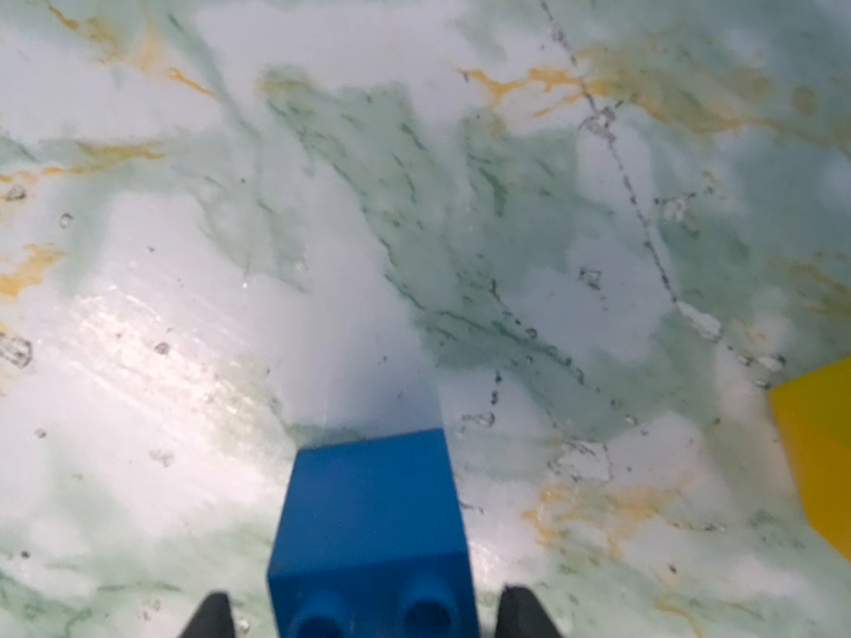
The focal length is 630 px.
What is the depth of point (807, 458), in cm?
12.6
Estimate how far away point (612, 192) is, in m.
0.125
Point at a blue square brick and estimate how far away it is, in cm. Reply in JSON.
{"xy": [373, 596], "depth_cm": 9.6}
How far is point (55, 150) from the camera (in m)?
0.125
